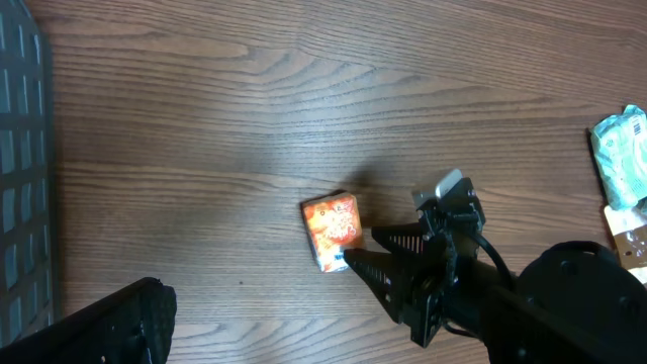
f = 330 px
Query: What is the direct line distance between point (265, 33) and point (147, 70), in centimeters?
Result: 11.3 cm.
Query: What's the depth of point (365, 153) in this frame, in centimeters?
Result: 35.7 cm.
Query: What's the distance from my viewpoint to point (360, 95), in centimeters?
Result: 34.5 cm.
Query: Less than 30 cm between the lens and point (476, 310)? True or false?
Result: True.
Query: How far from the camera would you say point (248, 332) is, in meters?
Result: 0.354 m.
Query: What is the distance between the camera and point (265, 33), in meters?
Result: 0.313 m.
